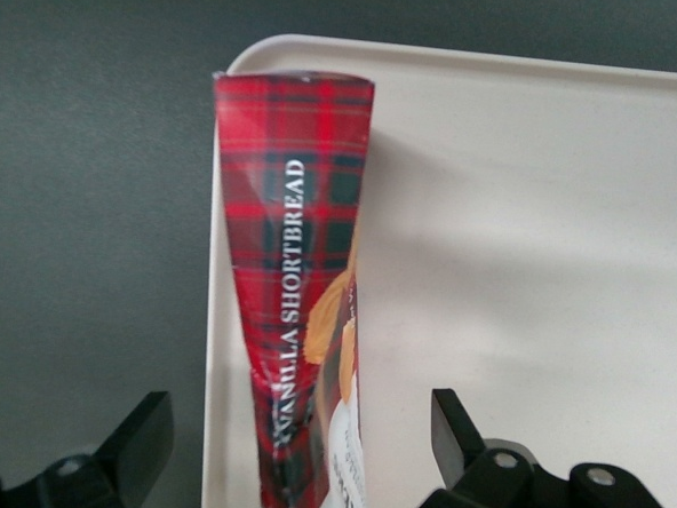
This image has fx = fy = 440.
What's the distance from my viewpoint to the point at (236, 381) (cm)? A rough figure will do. 22 centimetres.
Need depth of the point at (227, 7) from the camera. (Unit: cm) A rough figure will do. 20 centimetres.
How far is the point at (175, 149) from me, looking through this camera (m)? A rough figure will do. 0.21 metres.
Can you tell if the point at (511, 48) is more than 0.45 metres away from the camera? No.
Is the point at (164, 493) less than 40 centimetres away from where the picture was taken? Yes.
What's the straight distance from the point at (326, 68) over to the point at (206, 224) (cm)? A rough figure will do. 9 centimetres.
